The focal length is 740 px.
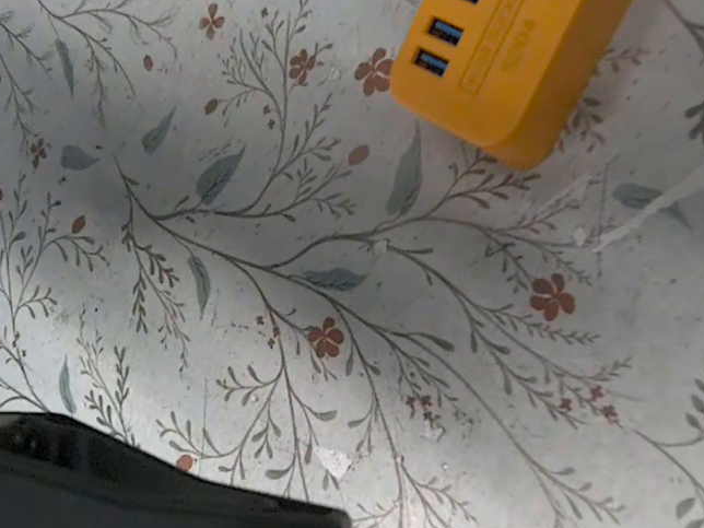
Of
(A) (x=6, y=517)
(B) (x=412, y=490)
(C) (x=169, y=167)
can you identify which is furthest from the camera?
(C) (x=169, y=167)

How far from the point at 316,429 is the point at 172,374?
3.25 inches

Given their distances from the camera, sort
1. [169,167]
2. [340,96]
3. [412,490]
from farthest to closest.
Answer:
1. [169,167]
2. [340,96]
3. [412,490]

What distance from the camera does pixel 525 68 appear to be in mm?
221

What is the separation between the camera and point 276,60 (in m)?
0.312

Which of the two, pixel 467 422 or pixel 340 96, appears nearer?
pixel 467 422

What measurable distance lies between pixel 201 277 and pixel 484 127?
0.151 metres

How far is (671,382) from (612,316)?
0.025 meters

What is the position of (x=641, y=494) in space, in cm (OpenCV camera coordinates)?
(8.5, 6.5, 21.9)

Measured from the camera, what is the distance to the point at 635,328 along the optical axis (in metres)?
0.225

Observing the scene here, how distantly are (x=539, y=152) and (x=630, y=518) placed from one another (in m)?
0.109

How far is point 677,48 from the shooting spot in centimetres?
22.8

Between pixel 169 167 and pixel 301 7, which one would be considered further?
pixel 169 167

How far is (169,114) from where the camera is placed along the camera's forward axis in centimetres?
34.4

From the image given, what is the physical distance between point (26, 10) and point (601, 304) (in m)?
0.347

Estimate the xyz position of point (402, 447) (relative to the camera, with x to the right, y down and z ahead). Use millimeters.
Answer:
(18, 63, 263)

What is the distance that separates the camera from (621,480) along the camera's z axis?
0.222 metres

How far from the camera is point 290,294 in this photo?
0.974 ft

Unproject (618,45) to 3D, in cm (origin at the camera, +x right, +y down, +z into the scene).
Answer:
(8.1, -6.2, 23.7)

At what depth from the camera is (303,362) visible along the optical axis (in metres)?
0.290

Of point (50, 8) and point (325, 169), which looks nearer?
point (325, 169)

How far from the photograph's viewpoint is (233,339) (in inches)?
12.24

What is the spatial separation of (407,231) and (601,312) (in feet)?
0.242
